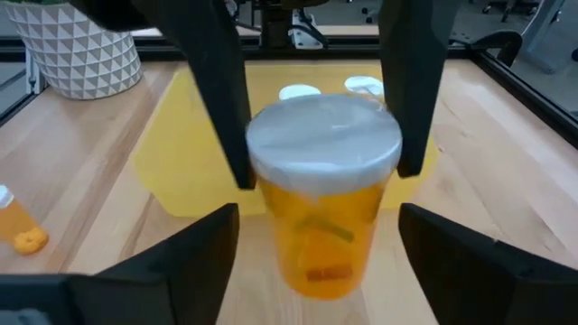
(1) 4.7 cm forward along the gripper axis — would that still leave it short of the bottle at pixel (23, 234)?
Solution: Yes.
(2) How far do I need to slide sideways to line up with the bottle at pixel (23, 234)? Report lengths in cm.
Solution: The side-to-side move that centers the gripper on the bottle at pixel (23, 234) is 22.8 cm to the left.
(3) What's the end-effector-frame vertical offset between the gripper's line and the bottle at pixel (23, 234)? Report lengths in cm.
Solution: Looking through the wrist camera, the vertical separation between the gripper's forward line and the bottle at pixel (23, 234) is 8.0 cm down.
